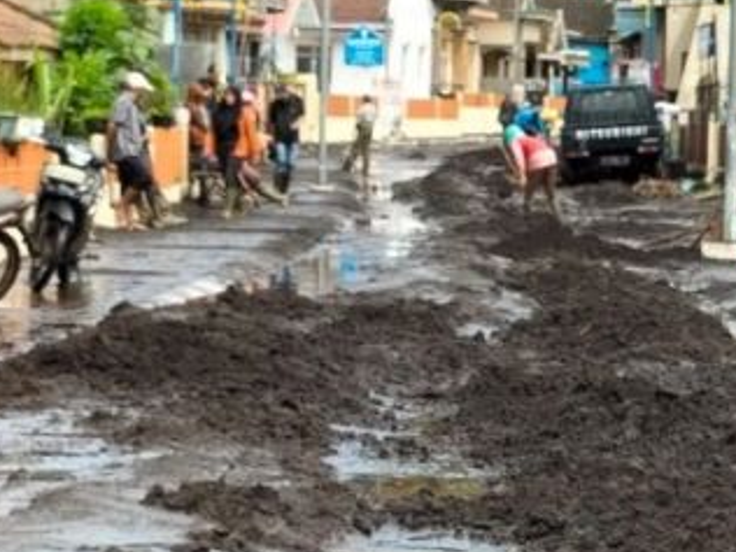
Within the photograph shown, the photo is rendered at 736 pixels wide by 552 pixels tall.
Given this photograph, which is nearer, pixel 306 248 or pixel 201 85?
pixel 306 248

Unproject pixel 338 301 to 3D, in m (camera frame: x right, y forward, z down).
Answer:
(-0.22, 23.42, 0.19)

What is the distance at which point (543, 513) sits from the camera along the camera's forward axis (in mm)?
12380

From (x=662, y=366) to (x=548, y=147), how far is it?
2463 centimetres

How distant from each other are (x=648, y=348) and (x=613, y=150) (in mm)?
38123

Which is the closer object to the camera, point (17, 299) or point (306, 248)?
point (17, 299)

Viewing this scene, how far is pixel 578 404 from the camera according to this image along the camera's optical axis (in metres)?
16.4

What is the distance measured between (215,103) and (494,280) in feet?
46.7

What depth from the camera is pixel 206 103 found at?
42.5m

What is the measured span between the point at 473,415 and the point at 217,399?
4.41 feet

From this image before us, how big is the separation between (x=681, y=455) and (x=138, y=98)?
18.7 meters

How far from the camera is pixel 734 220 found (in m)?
33.3

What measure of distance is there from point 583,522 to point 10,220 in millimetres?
10067

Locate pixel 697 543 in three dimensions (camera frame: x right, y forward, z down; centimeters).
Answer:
(121, 1144, 98)

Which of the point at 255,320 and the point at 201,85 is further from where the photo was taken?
the point at 201,85

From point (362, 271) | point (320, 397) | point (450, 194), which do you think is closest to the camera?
point (320, 397)

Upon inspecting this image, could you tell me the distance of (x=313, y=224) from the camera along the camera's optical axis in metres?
38.5

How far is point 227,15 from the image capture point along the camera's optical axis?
71630 mm

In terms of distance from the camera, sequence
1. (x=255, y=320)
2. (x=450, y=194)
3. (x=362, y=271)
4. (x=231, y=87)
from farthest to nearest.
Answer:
1. (x=450, y=194)
2. (x=231, y=87)
3. (x=362, y=271)
4. (x=255, y=320)

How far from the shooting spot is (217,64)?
66823mm

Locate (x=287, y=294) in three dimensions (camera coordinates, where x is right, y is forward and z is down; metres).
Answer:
(-0.59, 23.06, 0.14)

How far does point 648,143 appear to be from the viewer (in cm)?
5836

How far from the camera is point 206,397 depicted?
15.8m
